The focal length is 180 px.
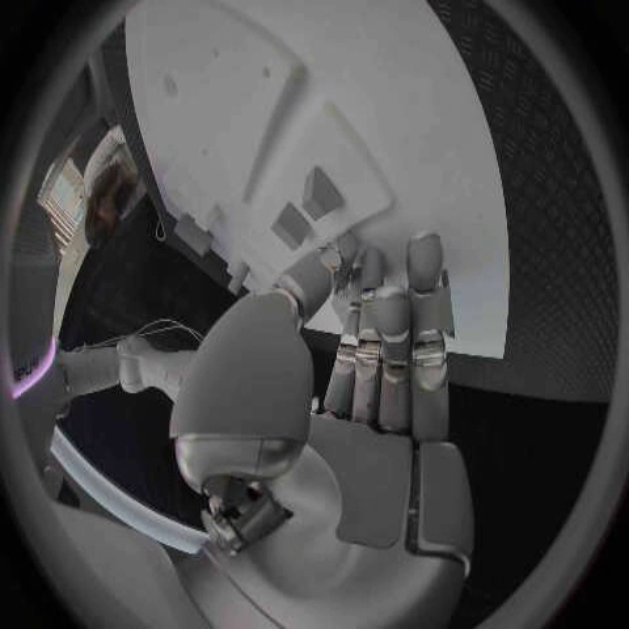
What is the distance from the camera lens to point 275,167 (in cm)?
10.0

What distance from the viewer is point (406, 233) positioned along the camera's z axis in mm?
93

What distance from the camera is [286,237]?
111mm

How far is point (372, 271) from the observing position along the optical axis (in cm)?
10.8

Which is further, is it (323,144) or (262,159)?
(262,159)

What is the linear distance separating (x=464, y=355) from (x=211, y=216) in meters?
0.316

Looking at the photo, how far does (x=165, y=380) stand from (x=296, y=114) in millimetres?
495

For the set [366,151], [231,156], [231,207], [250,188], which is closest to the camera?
[366,151]

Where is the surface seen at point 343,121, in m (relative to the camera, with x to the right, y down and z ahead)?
(0.012, -0.069, 0.061)

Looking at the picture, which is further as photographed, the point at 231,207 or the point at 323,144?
the point at 231,207

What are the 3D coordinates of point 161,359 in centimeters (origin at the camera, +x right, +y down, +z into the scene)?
(-39.6, 9.0, 35.0)

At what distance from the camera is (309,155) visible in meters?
0.075

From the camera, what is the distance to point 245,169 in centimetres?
10.0

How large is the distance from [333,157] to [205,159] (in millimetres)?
110

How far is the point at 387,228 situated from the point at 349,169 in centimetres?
4.0

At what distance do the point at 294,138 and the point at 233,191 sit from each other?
0.072 meters

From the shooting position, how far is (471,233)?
0.228ft

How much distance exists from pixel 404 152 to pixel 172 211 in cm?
37.1

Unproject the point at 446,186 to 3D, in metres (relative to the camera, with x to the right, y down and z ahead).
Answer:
(0.059, -0.047, 0.061)

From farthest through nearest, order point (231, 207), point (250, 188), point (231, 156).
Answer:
point (231, 207) > point (250, 188) > point (231, 156)

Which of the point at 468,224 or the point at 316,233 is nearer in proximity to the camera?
the point at 468,224

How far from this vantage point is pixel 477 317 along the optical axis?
0.109 m

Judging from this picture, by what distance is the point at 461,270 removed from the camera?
0.089 m
